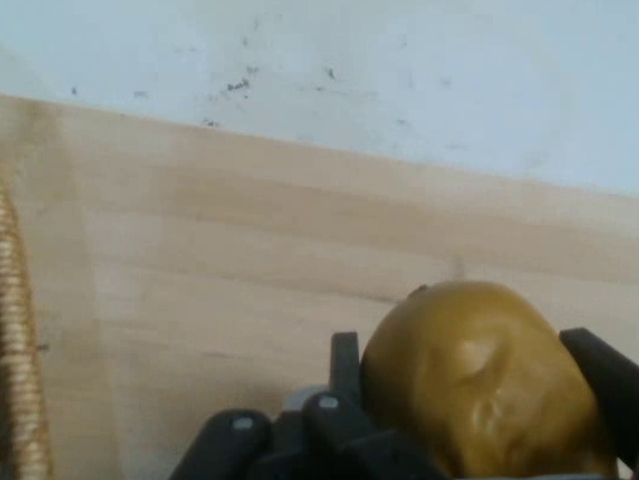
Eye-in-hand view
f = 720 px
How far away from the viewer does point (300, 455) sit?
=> Approximately 0.129 m.
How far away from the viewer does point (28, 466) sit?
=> Approximately 0.192 m.
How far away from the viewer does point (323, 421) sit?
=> Approximately 0.126 m.
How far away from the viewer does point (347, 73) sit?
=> Approximately 0.366 m.
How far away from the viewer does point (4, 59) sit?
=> Approximately 0.336 m.
